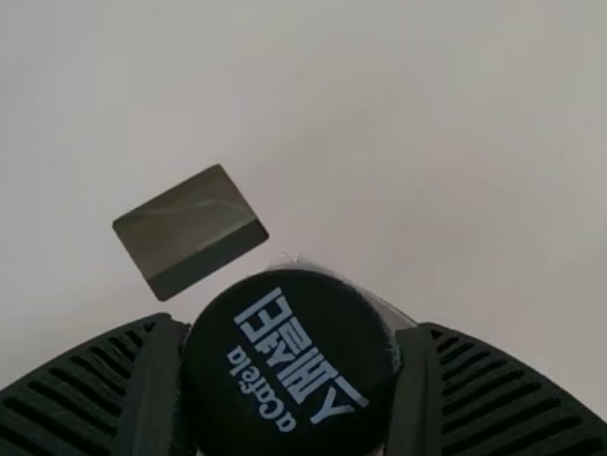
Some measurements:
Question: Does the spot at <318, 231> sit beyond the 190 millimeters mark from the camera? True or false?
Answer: true

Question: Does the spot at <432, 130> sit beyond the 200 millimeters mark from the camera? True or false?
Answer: true

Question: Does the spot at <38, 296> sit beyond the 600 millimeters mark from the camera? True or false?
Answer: false

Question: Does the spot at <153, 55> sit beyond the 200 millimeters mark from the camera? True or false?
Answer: true

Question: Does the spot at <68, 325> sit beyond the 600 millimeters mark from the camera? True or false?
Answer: false

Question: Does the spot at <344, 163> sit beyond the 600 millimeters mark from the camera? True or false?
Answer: false

